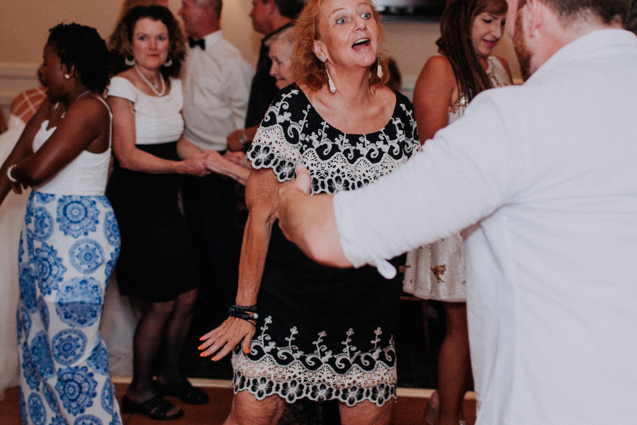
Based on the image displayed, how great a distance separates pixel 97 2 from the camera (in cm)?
541

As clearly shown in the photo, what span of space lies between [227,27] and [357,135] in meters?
3.83

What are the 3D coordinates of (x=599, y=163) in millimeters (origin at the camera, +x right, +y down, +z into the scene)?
(378, -67, 960)

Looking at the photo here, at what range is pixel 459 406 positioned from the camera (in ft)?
8.78

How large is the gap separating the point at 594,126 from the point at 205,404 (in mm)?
2485

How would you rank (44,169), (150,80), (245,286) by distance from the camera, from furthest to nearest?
(150,80) > (44,169) > (245,286)

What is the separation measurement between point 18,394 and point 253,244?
6.10 ft

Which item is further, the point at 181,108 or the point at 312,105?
the point at 181,108

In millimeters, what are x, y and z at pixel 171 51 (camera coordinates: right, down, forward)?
(-611, -669, 2912)

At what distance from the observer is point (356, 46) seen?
1.93m

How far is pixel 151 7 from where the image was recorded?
9.35ft

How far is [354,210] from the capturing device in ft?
3.35

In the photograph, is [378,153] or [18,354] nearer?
[378,153]

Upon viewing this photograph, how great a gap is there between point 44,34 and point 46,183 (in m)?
3.52

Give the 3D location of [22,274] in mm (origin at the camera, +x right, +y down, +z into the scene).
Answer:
(-1053, 221, 2511)

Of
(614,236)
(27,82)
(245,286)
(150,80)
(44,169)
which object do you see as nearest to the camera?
(614,236)

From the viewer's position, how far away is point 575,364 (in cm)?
101

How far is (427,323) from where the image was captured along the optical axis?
3730 mm

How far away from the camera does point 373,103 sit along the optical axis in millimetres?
2002

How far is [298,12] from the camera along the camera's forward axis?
14.2 ft

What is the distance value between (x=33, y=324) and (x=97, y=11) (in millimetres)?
3577

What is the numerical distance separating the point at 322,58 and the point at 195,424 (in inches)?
65.8

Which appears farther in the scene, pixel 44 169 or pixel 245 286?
pixel 44 169
